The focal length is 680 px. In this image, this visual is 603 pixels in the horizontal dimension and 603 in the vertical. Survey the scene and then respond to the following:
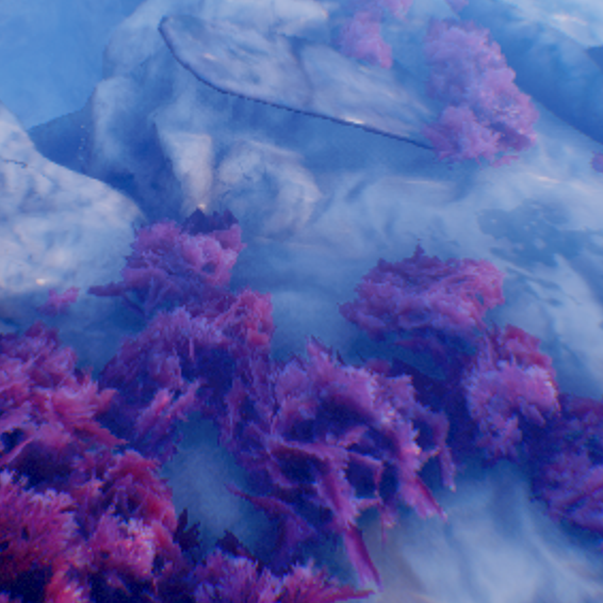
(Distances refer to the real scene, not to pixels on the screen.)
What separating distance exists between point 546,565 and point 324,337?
8.47 ft

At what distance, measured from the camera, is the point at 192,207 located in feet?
27.0

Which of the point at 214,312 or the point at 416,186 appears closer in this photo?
the point at 214,312

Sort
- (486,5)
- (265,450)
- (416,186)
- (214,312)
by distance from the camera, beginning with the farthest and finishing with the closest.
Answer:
(486,5) > (416,186) > (214,312) > (265,450)

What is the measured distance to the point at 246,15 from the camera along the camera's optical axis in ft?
32.5

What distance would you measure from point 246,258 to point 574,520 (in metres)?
4.07

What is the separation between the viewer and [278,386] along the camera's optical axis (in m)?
5.62

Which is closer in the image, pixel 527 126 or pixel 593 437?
pixel 593 437

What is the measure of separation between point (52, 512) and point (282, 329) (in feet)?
10.9

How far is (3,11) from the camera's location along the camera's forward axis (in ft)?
45.4

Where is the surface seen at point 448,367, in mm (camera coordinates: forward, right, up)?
(6252, 1226, -499)

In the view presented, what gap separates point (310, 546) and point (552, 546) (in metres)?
1.65

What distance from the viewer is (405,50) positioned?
10760mm

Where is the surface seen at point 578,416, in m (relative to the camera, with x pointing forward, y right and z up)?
(5.69, 2.06, -0.79)

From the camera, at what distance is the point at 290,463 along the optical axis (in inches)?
213

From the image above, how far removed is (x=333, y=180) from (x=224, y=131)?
5.34 feet

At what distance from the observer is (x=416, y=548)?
516 centimetres

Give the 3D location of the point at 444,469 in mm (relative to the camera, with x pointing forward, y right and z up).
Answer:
(5482, 1008, -1164)

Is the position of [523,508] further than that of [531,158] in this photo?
No

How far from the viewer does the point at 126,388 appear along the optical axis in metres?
5.82

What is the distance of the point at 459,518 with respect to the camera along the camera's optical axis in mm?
5355

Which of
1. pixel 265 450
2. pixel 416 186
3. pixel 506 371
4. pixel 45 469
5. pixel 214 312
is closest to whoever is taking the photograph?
pixel 45 469

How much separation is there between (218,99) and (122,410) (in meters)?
5.18
